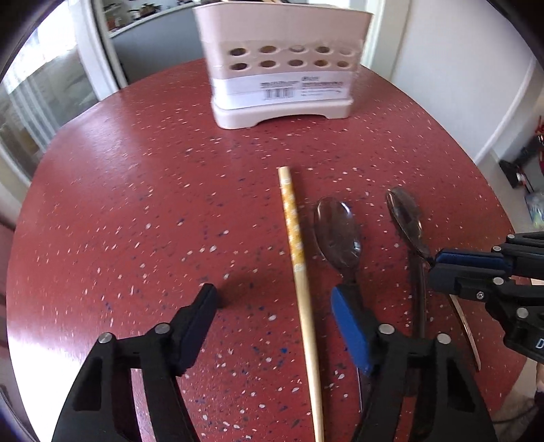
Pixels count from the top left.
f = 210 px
Which of these two is further from the camera: pixel (x=255, y=407), pixel (x=424, y=178)?
pixel (x=424, y=178)
The chopstick at pixel (x=296, y=252) vs pixel (x=266, y=183): is the first one nearer the camera?
yes
So how far away from us is pixel (x=343, y=375) in this picture?
10 cm
Tell me how far into the scene pixel (x=277, y=160) sits, measured from the camera.
17 cm
Tell me the distance between the camera and pixel (x=395, y=154).
18 cm
Let me know the depth of pixel (x=377, y=240).
14 cm
Let me check the distance from the chopstick at pixel (x=296, y=252) to pixel (x=395, y=154).
15 cm
Work out how far pixel (x=377, y=240) is from pixel (x=343, y=375).
9 cm
